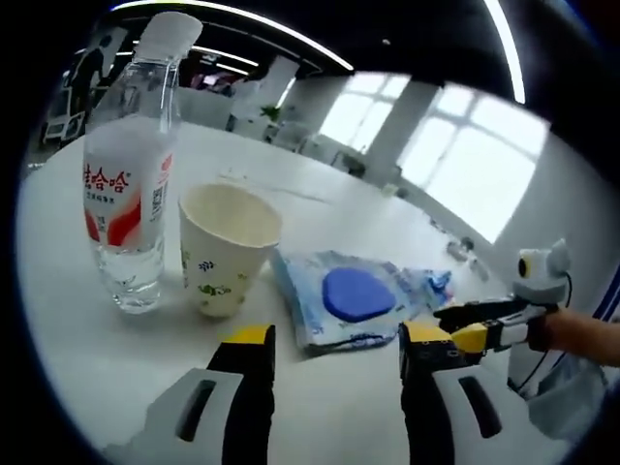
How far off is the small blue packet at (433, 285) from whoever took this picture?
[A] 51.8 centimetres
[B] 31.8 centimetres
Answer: B
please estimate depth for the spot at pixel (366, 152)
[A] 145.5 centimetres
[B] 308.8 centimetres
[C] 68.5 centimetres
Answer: B
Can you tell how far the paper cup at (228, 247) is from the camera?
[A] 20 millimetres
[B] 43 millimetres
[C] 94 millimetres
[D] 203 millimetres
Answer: C
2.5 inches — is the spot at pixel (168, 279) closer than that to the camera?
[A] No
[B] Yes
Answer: A
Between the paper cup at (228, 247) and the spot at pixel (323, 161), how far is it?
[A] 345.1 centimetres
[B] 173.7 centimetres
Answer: A
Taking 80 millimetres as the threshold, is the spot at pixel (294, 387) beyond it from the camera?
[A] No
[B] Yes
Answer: B
